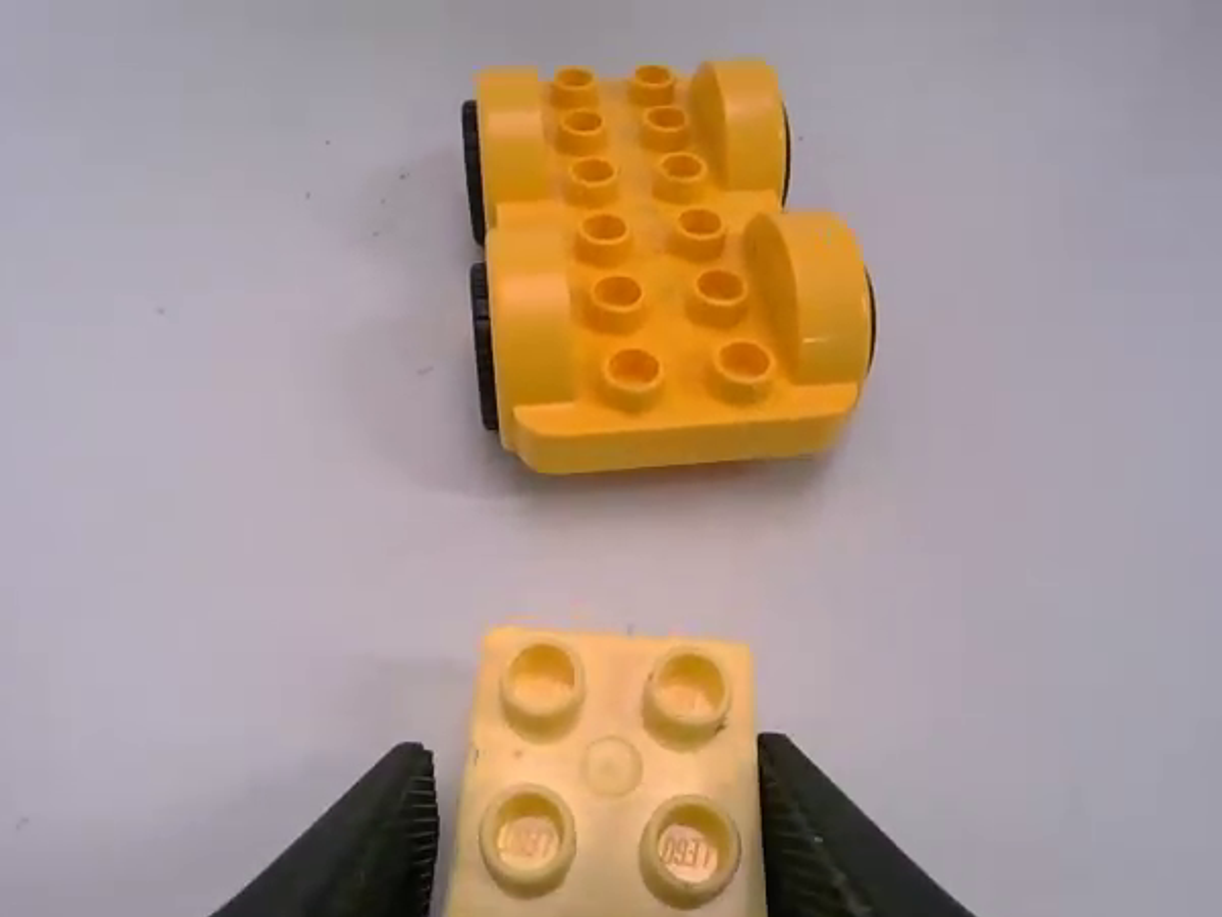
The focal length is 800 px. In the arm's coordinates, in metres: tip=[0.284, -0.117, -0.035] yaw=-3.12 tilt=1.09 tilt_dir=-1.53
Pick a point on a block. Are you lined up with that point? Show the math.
Block: pixel (607, 860)
Where the gripper would land, going straight down: (591, 785)
Gap right in the picture ≈ 0.002 m
Gap up in the picture ≈ -0.011 m
Picture right, in the arm's axes = (cos(yaw), sin(yaw)) = (cos(-3.12), sin(-3.12)) = (-1.000, -0.022)
Picture up, in the arm's axes = (-sin(yaw), cos(yaw)) = (0.022, -1.000)
Move = gap right * picture right + gap up * picture up = 0.002 * (-1.000, -0.022) + (-0.011) * (0.022, -1.000) = (-0.002, 0.011) m
New position = tip + move = (0.284, -0.117) + (-0.002, 0.011) = (0.282, -0.106) m
Distance to move = sqrt((-0.002)^2 + 0.011^2) = 0.011 m
Lined up (within 0.02 m)? 0.011 < 0.02, so yes
